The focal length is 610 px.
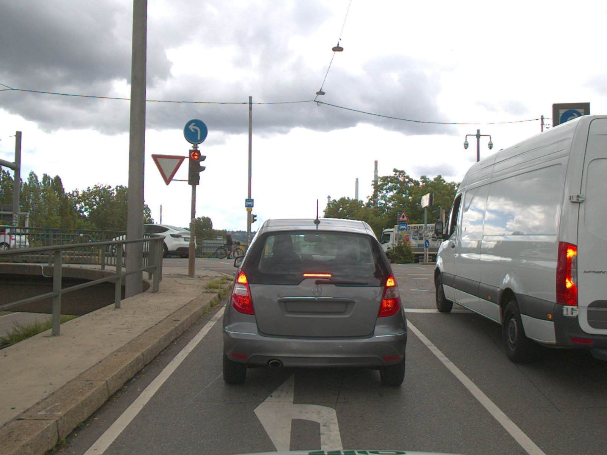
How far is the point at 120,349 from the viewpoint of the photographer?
645cm

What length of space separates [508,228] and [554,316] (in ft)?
6.12

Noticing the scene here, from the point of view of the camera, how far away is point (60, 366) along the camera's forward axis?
571 cm

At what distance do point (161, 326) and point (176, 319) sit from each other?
2.07 ft

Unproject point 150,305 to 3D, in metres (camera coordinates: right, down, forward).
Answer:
(-2.49, 1.20, 10.07)

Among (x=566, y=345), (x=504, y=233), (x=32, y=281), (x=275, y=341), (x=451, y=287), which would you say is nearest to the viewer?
(x=275, y=341)

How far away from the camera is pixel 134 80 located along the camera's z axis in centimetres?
1206

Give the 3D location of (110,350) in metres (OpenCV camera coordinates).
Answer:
(-2.00, 1.21, 6.42)

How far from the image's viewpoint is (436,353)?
7394 mm

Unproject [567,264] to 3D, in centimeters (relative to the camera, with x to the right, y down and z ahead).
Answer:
(252, 34, 576)

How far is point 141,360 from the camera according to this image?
6131 mm

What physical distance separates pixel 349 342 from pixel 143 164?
786cm

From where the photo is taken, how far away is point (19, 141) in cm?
4178

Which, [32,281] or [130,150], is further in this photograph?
[32,281]

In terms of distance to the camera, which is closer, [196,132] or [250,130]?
[196,132]

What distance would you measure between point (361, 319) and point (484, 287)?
145 inches

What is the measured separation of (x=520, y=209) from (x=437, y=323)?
3.19 metres

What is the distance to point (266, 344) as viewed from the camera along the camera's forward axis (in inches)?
213

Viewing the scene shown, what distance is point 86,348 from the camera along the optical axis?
21.3 ft

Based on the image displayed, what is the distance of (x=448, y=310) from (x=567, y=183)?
527cm

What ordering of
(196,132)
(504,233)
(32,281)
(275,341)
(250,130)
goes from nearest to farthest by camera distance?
(275,341) < (504,233) < (196,132) < (32,281) < (250,130)

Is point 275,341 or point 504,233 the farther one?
point 504,233

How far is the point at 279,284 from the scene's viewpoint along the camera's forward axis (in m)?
5.49
